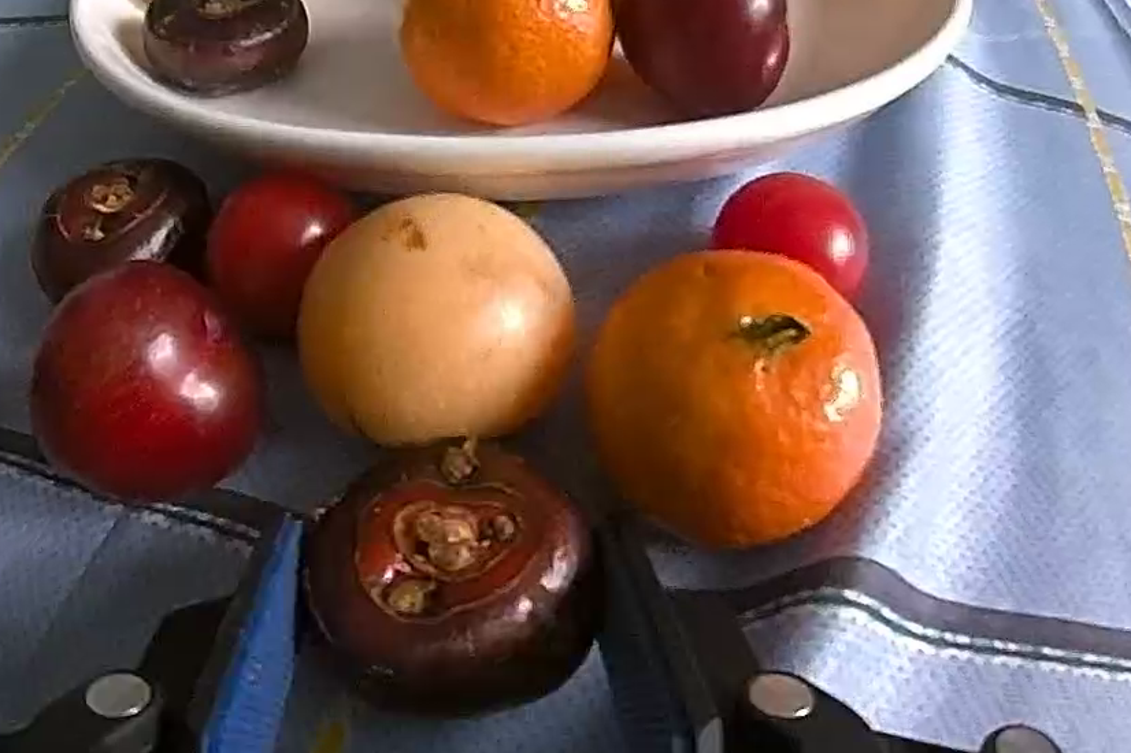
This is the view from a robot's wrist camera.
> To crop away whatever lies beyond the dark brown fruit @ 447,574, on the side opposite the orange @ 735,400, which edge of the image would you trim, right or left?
left
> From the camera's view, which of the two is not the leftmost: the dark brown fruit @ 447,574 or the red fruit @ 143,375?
the dark brown fruit
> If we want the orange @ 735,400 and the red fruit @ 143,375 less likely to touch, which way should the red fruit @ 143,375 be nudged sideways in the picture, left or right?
left
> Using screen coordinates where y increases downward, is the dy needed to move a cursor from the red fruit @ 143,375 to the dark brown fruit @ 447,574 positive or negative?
positive
